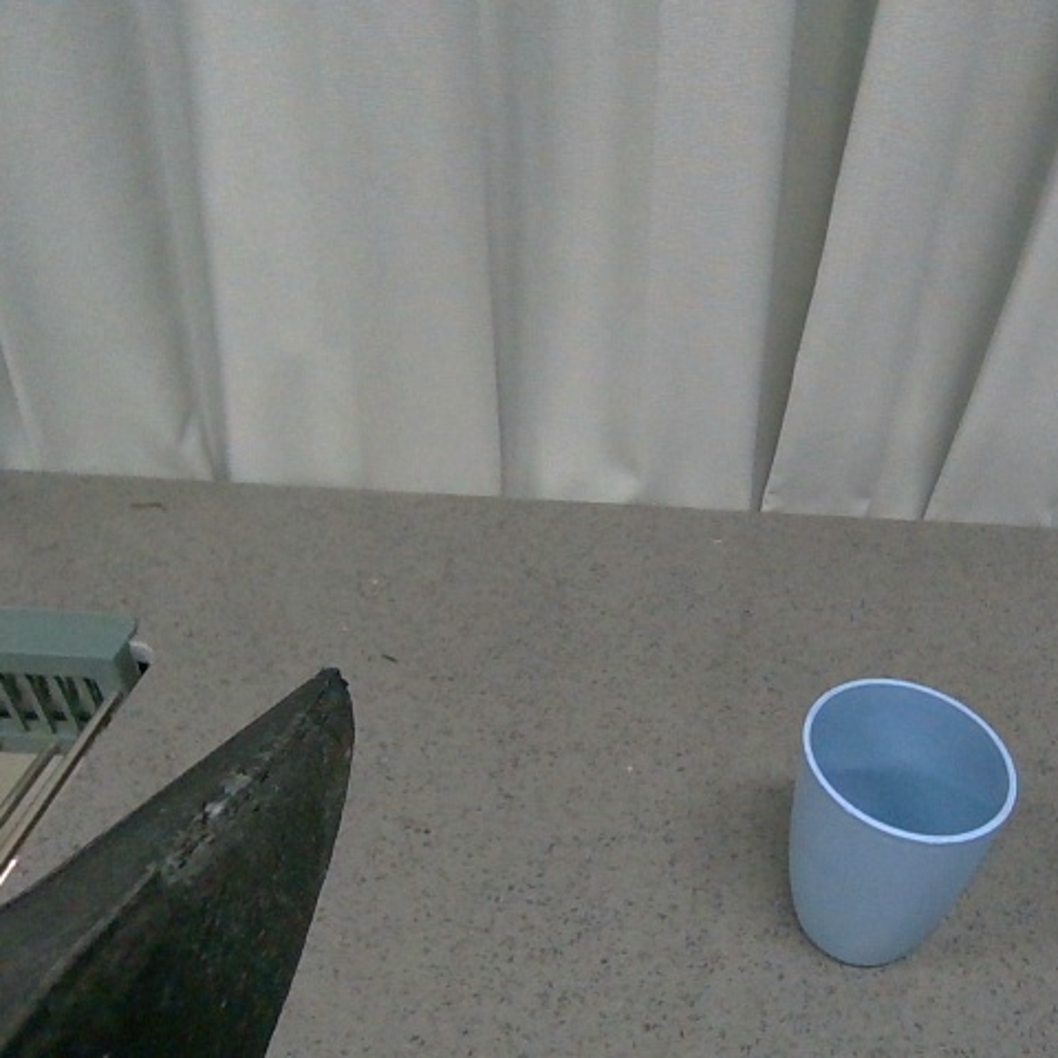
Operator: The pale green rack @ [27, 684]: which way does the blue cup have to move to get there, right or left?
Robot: left
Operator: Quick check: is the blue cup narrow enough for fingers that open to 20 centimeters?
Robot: yes
